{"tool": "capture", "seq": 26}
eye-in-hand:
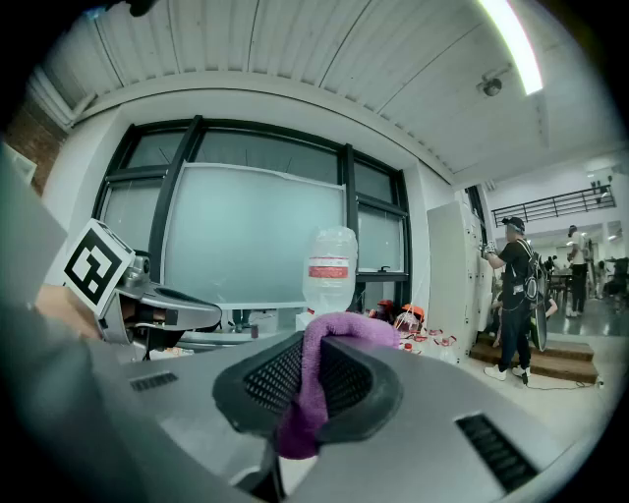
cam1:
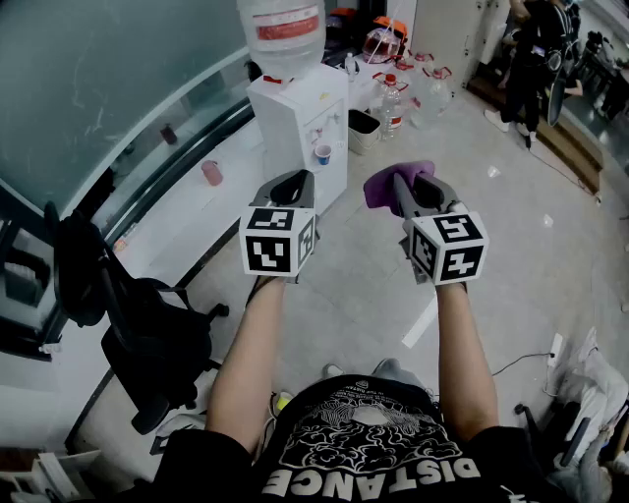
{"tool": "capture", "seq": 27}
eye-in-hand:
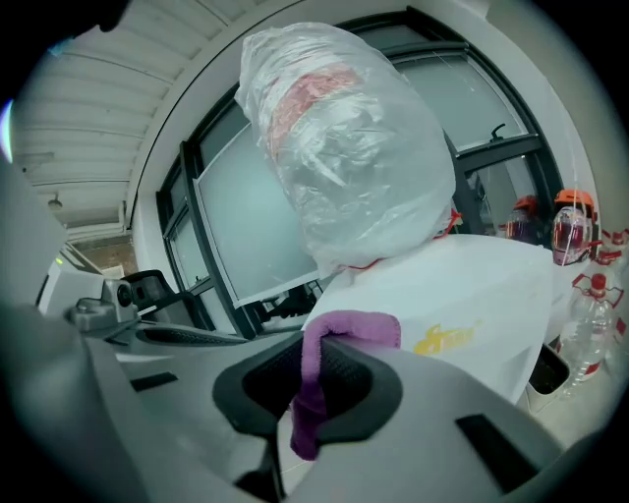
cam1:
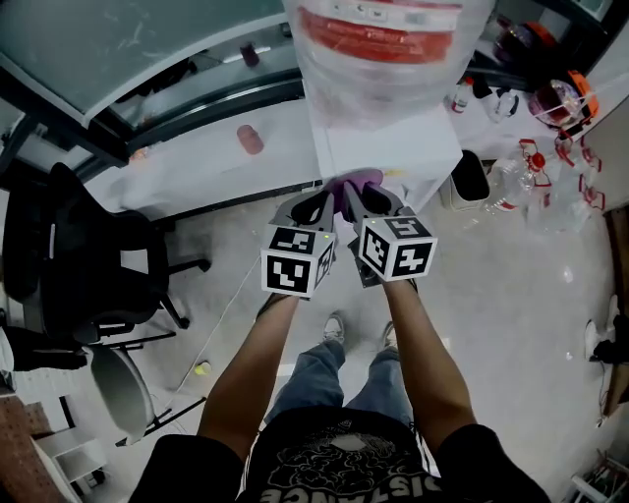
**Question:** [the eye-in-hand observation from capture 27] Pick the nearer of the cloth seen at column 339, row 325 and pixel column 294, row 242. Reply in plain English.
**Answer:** Out of the cloth seen at column 339, row 325 and pixel column 294, row 242, closest to the camera is the cloth seen at column 339, row 325.

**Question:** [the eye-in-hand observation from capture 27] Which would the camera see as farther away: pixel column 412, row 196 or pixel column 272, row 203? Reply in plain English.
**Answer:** Checking pixel column 412, row 196 against pixel column 272, row 203, the farther from the camera turns out to be pixel column 272, row 203.

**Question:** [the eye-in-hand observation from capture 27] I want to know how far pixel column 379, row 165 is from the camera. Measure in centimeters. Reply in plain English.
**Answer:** Relative to the camera, pixel column 379, row 165 sits at a depth of 11.7cm.

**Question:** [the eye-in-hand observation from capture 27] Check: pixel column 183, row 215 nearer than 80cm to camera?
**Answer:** No.

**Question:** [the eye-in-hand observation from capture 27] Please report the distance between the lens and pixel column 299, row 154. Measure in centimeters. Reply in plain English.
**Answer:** The depth of pixel column 299, row 154 is 14.8cm.

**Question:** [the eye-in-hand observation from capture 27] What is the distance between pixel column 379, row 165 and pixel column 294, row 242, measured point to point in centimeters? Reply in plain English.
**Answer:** The vector from pixel column 379, row 165 to pixel column 294, row 242 has a length of 79.5cm.

